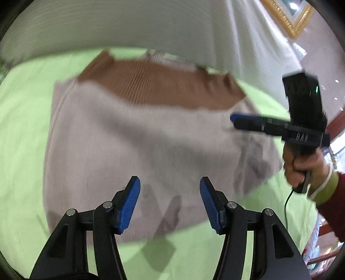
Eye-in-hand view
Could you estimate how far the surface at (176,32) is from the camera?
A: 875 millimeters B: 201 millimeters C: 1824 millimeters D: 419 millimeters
B

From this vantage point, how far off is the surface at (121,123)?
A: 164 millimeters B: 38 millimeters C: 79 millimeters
A

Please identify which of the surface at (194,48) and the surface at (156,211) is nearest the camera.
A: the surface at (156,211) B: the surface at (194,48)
A

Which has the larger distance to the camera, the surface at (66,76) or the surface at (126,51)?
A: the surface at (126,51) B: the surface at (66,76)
A

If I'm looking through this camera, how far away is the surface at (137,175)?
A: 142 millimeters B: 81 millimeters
A

